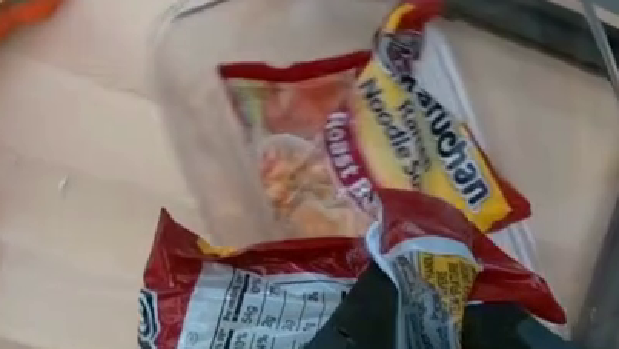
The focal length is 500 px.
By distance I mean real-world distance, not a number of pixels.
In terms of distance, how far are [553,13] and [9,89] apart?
28.7 cm

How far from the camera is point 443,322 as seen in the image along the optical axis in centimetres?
7.6

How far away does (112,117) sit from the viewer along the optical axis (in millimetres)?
267

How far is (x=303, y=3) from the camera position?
26.9 centimetres

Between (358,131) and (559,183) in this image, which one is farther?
(559,183)

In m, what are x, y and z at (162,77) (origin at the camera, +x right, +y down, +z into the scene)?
(-0.075, -0.049, 0.268)

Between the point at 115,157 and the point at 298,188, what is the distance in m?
0.101

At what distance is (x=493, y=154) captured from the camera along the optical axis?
270 mm

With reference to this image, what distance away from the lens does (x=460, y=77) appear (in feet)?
0.887

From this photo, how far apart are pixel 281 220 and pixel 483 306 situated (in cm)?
17.3

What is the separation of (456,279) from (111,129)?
225 millimetres

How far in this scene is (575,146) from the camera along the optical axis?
27.1 centimetres

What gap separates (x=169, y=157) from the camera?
26.7 centimetres

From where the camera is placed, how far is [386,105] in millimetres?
213

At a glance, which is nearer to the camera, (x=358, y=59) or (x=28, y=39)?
(x=358, y=59)

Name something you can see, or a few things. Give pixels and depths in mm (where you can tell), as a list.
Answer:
- matching red packet (374, 142): 217 mm
- noodle packet (326, 309)

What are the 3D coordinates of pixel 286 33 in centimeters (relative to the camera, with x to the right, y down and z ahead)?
(-1.1, -7.4, 26.9)

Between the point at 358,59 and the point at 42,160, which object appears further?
the point at 42,160
